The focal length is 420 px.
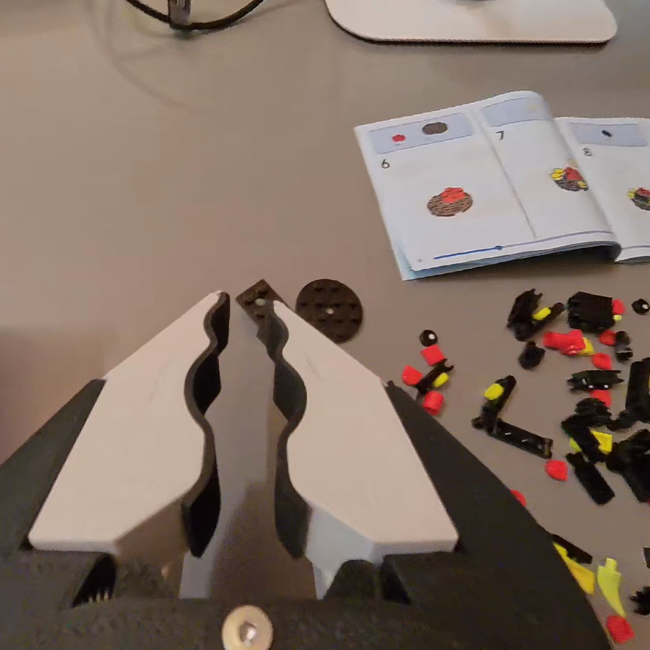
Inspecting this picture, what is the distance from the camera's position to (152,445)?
0.243 ft

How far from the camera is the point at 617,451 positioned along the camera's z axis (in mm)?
210

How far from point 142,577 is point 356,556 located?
32mm

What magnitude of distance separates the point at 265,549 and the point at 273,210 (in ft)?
0.520

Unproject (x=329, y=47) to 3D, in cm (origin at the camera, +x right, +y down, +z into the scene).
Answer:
(-0.2, -17.7, 28.6)

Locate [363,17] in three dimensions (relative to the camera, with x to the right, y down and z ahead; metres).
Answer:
(0.020, -0.203, 0.301)

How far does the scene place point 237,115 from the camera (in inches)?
9.48

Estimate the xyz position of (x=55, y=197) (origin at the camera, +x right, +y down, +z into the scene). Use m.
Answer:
(-0.132, -0.061, 0.187)

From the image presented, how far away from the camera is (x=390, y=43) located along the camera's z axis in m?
0.304

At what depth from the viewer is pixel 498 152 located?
0.254 m

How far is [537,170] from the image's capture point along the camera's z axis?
25.0 cm

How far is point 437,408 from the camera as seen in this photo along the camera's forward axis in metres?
0.194

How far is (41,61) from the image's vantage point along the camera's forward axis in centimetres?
21.8

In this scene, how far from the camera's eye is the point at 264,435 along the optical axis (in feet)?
0.564
